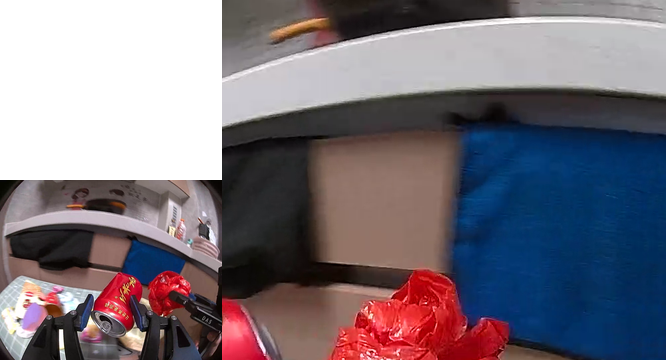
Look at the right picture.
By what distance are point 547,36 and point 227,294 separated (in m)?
0.467

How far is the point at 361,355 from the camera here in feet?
0.325

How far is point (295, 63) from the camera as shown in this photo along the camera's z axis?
35.0cm

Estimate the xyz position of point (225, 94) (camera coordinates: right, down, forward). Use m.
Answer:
(-0.221, -0.104, 0.384)

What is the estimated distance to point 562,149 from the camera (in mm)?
307

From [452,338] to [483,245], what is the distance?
218 mm

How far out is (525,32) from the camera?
282 millimetres

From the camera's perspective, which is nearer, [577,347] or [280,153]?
[577,347]

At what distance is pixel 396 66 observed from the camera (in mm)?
320

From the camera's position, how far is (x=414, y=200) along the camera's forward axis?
362 mm

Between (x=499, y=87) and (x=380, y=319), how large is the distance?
0.728 ft

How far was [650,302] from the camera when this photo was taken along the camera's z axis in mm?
292

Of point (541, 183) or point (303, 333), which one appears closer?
point (541, 183)

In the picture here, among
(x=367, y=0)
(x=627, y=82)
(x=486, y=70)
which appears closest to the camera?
(x=627, y=82)

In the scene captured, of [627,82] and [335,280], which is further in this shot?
[335,280]

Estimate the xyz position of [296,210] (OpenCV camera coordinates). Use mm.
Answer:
(-140, 25, 376)

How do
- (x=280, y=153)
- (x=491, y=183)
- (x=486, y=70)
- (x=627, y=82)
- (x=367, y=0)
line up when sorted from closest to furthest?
(x=627, y=82)
(x=486, y=70)
(x=491, y=183)
(x=280, y=153)
(x=367, y=0)

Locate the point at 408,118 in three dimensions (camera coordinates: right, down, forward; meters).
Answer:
(-0.029, -0.054, 0.354)

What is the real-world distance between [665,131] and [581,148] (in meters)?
0.068

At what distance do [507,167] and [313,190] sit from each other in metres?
0.193

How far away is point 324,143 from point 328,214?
7.2 cm

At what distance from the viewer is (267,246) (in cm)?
37.6

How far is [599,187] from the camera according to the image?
29.9 centimetres
